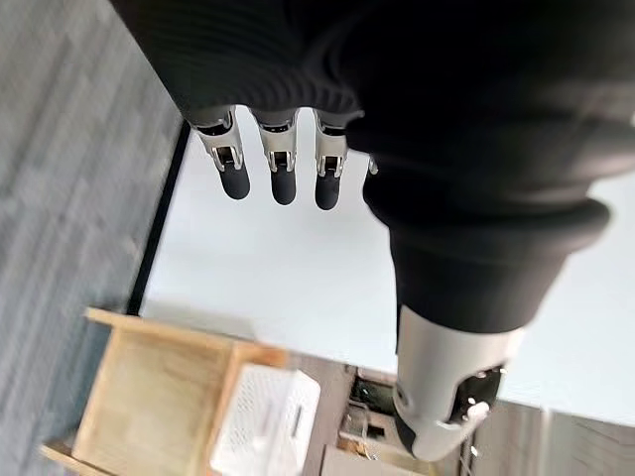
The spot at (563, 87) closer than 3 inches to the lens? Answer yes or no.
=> Yes.
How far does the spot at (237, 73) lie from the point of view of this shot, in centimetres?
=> About 7.3 centimetres.
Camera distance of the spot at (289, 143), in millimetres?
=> 139 millimetres, roughly.
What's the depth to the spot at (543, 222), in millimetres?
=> About 56 millimetres.
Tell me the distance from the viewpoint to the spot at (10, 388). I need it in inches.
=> I'd estimate 18.7 inches.
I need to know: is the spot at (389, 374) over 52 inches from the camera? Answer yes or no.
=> No.
